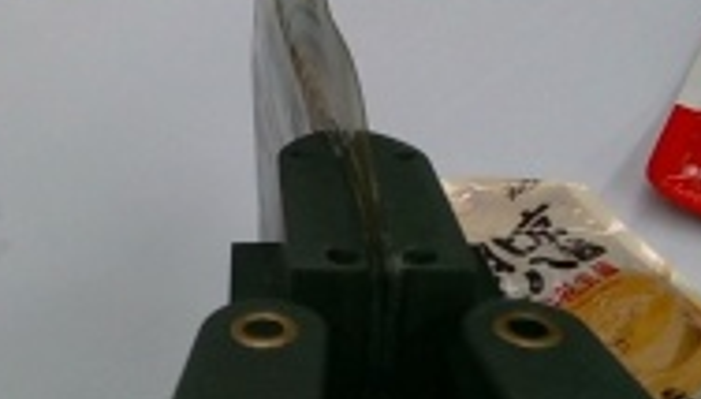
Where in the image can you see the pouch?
(303, 50)

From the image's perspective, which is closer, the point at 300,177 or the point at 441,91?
the point at 300,177

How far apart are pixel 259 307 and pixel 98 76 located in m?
0.351

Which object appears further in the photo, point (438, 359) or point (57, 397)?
point (57, 397)

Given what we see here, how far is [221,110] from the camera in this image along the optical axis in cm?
38.4

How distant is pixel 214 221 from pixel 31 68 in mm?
147

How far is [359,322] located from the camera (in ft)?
0.273

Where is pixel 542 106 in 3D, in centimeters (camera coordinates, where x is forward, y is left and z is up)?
(38.6, -8.8, 4.4)

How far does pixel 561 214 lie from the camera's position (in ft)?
1.103

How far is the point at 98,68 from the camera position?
1.321 ft

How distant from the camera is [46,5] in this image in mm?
438

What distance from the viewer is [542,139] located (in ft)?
1.220

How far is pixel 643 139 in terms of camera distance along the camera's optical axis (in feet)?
1.221

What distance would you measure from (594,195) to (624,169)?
27mm

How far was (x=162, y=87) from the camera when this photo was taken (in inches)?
15.47

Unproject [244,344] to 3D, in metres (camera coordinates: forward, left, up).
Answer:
(0.071, 0.009, -0.013)

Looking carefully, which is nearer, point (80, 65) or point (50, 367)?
point (50, 367)

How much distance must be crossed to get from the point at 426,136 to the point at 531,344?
0.302 meters
